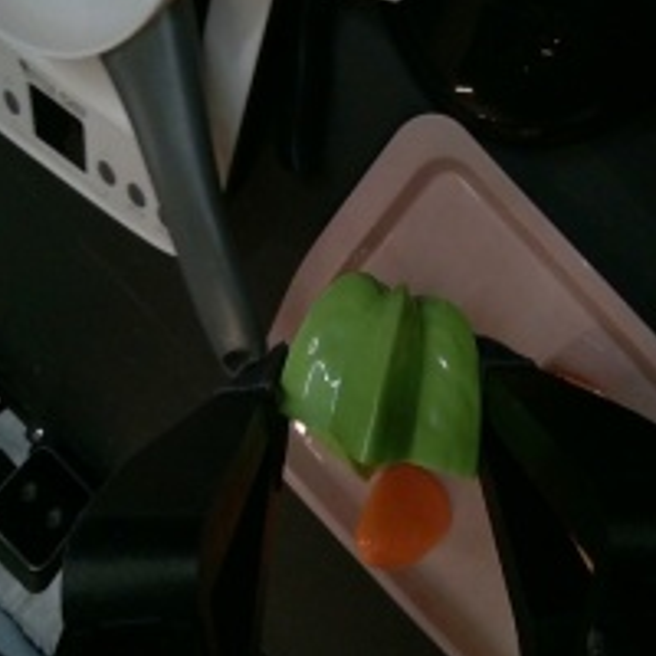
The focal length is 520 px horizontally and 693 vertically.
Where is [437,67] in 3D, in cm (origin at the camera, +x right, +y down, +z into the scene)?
(3.7, -6.7, 17.2)

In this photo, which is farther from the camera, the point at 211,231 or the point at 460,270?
the point at 460,270

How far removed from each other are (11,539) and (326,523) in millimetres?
182

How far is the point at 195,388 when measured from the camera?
27.3cm

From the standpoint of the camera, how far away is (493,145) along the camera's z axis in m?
0.18

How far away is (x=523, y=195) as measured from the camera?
17.4 centimetres

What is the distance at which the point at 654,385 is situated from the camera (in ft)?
0.60

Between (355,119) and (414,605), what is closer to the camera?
(355,119)

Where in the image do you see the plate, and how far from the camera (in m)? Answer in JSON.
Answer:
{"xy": [598, 346], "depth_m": 0.189}

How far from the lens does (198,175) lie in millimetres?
155

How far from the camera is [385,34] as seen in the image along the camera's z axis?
18.0 centimetres

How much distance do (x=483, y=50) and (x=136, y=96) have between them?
0.11m

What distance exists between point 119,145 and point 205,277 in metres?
0.08

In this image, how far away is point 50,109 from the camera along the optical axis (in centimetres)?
21.3

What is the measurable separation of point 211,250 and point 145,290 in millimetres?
121

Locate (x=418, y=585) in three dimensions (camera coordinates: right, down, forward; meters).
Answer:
(0.045, 0.096, 0.259)

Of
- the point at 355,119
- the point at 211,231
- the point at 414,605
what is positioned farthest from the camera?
the point at 414,605

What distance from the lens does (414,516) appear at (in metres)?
0.23
